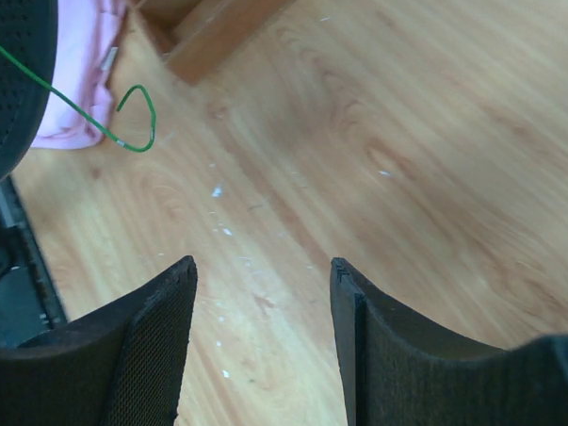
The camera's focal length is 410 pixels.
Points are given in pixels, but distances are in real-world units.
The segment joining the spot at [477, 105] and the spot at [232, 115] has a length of 0.221 m.
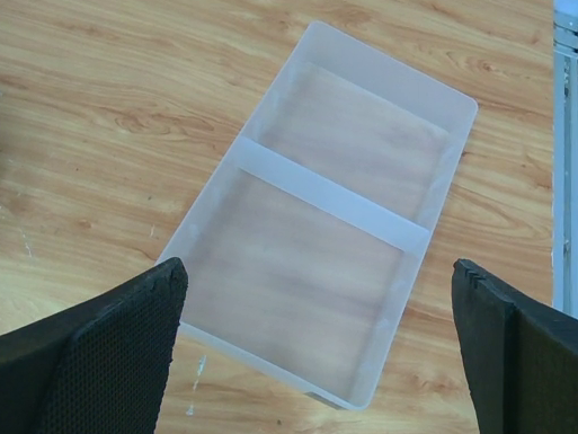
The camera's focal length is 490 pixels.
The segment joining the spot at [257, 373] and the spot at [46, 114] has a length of 0.281 m.
